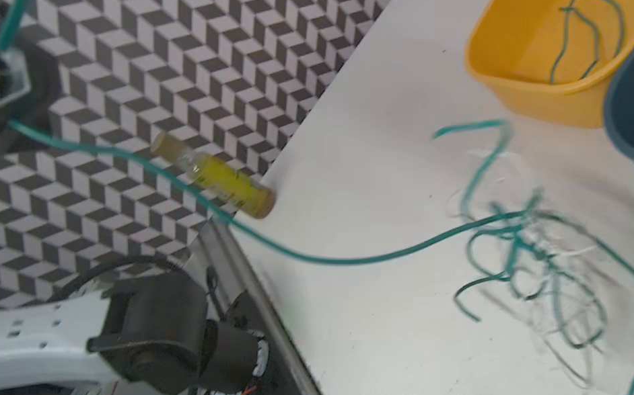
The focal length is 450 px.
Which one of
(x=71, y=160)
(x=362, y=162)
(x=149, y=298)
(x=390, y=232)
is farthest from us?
(x=71, y=160)

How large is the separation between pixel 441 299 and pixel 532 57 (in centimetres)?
25.5

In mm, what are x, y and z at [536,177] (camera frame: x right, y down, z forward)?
(197, -17, 367)

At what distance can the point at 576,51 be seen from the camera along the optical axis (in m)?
0.402

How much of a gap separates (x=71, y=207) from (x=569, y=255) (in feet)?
2.112

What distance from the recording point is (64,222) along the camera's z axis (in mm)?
706

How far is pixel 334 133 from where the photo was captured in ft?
2.144

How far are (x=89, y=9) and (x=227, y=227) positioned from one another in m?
0.305

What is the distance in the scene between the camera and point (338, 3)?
0.745m

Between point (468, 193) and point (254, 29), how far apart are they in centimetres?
44.1

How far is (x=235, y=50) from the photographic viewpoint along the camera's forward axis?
721 millimetres

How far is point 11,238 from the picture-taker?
689 millimetres

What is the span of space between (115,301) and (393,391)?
0.773 feet

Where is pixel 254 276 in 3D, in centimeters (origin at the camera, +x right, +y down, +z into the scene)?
(-7.1, 9.9, 61.5)

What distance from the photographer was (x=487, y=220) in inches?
15.12

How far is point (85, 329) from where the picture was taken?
395 millimetres

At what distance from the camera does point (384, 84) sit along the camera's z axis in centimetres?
62.9

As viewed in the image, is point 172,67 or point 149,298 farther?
point 172,67

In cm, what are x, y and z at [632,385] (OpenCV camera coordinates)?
(19.5, 11.1, 23.7)

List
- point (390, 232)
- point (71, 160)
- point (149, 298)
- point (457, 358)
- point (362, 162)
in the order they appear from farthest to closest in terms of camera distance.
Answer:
1. point (71, 160)
2. point (362, 162)
3. point (390, 232)
4. point (149, 298)
5. point (457, 358)

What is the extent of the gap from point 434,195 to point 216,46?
1.355 ft

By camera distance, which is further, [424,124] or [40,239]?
[40,239]

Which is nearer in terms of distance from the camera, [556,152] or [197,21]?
[556,152]
